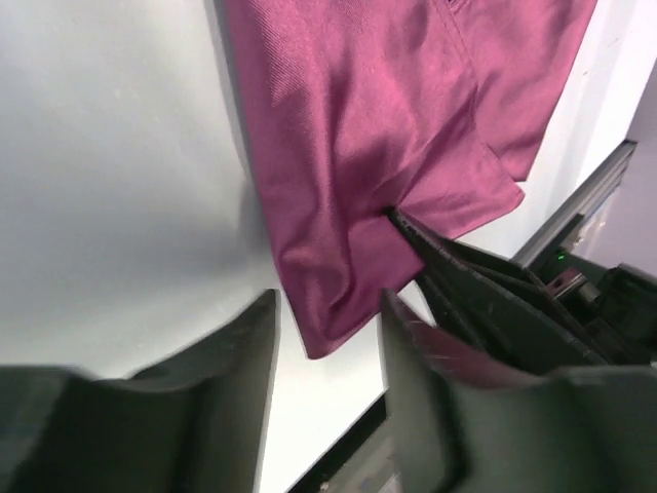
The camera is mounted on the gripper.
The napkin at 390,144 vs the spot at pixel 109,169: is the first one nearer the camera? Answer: no
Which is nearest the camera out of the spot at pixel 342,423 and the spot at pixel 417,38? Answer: the spot at pixel 417,38
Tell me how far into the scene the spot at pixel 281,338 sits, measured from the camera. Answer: 7.2 inches
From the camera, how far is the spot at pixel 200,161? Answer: 4.8 inches
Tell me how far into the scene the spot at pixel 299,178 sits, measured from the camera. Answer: 5.4 inches
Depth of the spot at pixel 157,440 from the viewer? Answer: 2.2 inches
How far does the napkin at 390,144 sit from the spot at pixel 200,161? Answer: 3.1 inches
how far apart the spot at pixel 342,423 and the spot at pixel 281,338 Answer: 4.7 inches
